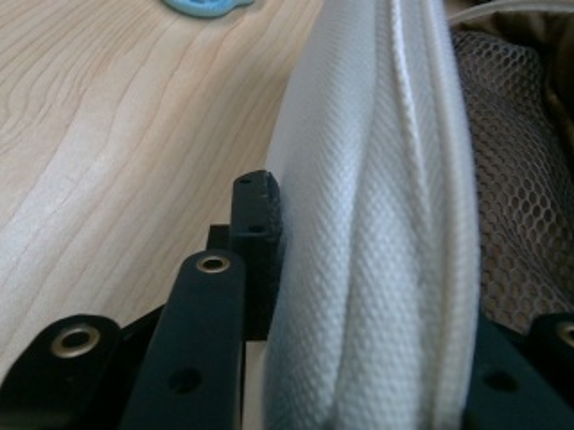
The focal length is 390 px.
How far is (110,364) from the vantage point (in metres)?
0.06

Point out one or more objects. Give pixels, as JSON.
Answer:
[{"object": "brown mesh pocket", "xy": [526, 223]}]

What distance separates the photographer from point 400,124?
3.08 inches

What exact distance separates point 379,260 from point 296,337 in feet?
0.07

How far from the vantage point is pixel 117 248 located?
143 mm

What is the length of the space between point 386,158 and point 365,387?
41 mm

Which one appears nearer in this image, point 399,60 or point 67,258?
point 399,60

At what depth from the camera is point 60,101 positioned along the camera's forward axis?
0.17 metres

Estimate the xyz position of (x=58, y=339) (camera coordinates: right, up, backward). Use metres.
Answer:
(-0.037, -0.020, -0.060)

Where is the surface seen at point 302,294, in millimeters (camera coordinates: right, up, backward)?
(3, -15, -72)

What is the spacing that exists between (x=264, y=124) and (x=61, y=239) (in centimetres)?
11.1

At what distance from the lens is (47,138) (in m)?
0.15

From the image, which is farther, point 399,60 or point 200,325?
point 399,60

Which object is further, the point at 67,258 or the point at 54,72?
the point at 54,72

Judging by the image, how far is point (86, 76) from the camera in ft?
0.58

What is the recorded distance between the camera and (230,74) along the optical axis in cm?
21.3

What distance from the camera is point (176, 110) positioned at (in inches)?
7.34
